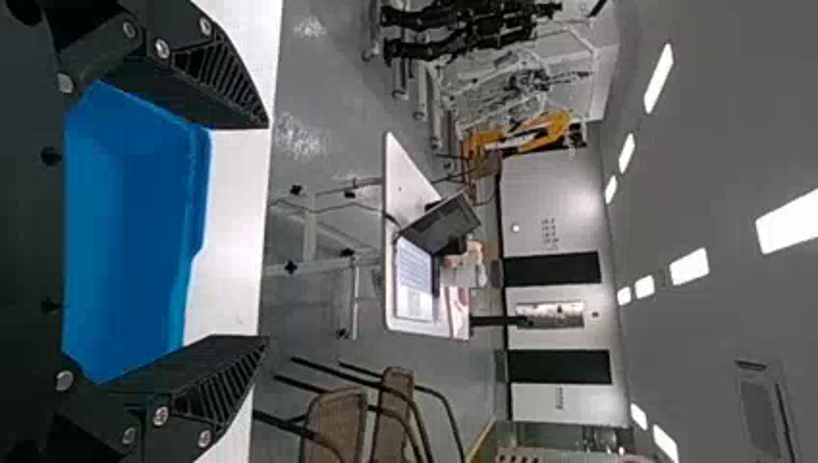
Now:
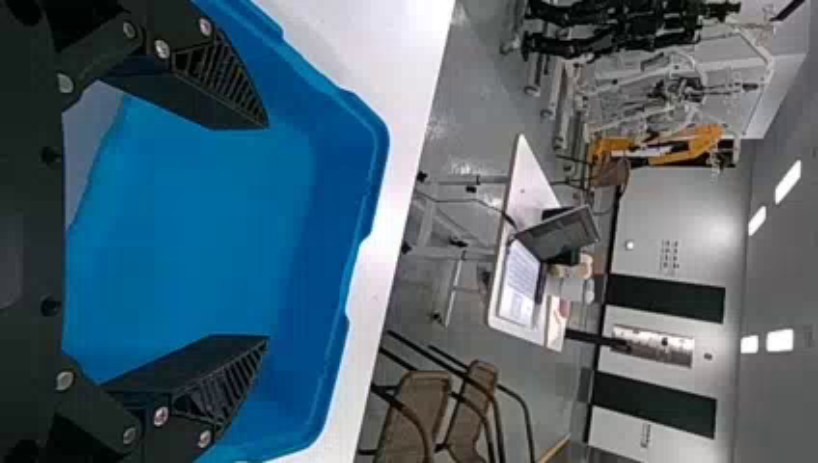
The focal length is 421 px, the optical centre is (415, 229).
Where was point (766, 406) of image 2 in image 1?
[644, 345]
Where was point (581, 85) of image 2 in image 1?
[446, 86]
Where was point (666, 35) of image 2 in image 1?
[509, 34]
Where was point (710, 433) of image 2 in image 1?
[609, 379]
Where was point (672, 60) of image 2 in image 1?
[519, 57]
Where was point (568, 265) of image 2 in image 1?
[457, 254]
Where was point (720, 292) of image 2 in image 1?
[594, 256]
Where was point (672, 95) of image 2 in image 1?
[524, 87]
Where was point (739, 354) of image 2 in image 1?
[618, 306]
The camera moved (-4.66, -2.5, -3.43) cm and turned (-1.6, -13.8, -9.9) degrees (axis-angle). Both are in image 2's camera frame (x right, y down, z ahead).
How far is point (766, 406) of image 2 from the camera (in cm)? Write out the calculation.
Same point in image 1: (644, 345)
Lens distortion: small
With the camera's turn undone = (644, 345) rotated by (1.6, 13.8, 9.9) degrees = (766, 405)
Disparity in y = 405 − 406 = -1 px, too small to triangulate
Estimated depth ≈ 613.0 cm
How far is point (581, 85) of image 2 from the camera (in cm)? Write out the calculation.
Same point in image 1: (446, 86)
Lens distortion: small
With the camera's turn undone = (446, 86) rotated by (1.6, 13.8, 9.9) degrees = (580, 81)
Disparity in y = 81 − 85 = -4 px, too small to triangulate
Estimated depth ≈ 478.4 cm
